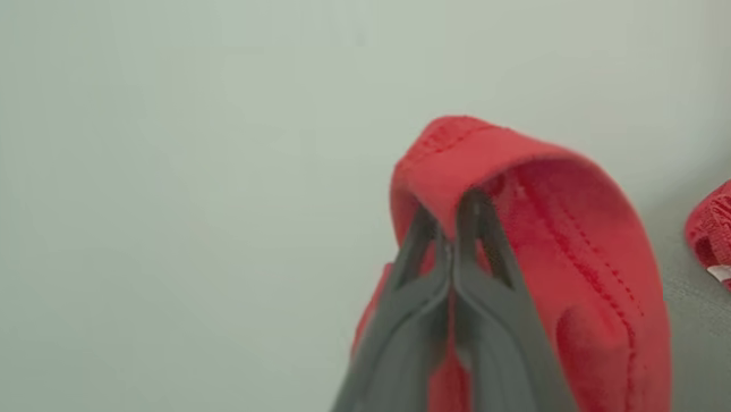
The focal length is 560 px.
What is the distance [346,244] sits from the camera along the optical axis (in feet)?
2.069

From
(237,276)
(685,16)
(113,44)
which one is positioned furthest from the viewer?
(685,16)

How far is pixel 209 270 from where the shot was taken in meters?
0.576

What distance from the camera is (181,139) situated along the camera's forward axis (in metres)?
0.524

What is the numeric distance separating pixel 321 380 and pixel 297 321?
0.091 m

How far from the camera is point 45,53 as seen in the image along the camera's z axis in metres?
0.458

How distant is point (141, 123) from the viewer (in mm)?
505

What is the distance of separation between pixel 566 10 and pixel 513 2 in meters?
0.083

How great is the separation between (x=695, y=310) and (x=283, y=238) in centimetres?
43.1

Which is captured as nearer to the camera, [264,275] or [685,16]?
[264,275]

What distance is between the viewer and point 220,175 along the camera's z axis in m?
0.549

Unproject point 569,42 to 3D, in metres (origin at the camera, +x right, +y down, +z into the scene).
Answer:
(0.261, -0.209, 0.667)

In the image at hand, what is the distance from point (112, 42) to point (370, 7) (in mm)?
233

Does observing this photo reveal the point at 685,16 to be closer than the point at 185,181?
No

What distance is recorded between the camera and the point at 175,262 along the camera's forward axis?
55.8 centimetres

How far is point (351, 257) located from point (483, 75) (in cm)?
26.1

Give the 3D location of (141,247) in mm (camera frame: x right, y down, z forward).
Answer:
(-203, 38, 541)

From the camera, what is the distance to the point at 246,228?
0.577m

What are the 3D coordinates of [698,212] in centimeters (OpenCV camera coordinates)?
(35.6, 0.8, 54.2)

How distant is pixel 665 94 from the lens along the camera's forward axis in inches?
30.33

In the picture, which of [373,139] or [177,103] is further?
[373,139]

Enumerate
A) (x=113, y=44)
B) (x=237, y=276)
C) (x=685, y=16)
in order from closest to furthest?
(x=113, y=44) → (x=237, y=276) → (x=685, y=16)

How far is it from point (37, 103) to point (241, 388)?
349mm
